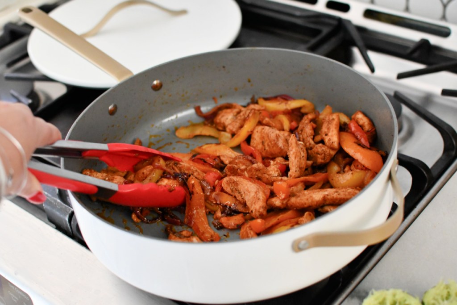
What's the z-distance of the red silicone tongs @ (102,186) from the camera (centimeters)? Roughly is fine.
about 49 centimeters
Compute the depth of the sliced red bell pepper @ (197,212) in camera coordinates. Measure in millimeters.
about 553 millimeters
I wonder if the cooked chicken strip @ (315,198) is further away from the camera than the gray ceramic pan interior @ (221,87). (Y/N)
N
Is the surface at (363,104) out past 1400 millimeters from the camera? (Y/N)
N
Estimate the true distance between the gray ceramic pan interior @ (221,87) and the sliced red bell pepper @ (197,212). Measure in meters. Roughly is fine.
about 0.16 meters
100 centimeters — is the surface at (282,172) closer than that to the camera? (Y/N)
Y
